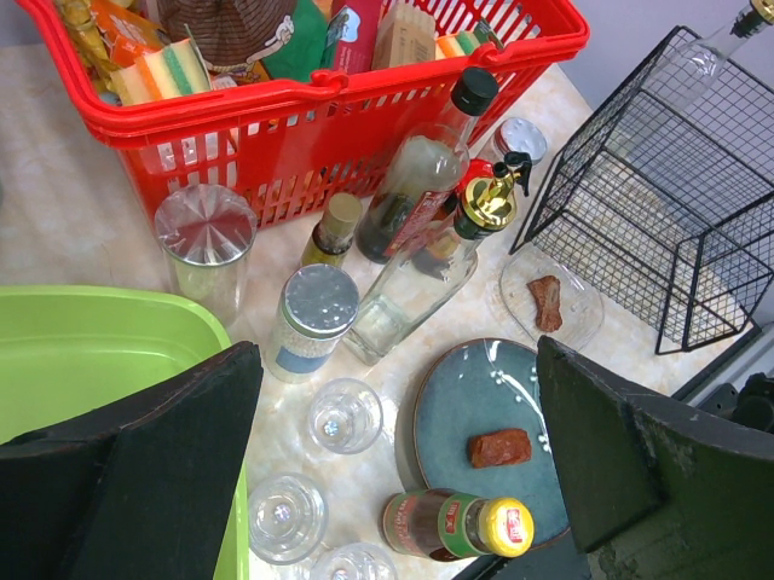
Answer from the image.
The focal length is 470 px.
- Guess how far the yellow-capped sauce bottle located at (437, 525) is from the lens.
- 335 mm
- Under 550 mm from my fingertips to the lime-green tray located at (68, 337)? (yes/no)
- yes
- From the camera, how far is the metal lid located at (321, 296)?
- 347 mm
- If you want to line up with the yellow-capped sauce bottle located at (437, 525), is it a left or a right move?
- right
- Should the end effector go left or right so it's aligned with the metal lid located at (321, 296)?
- left
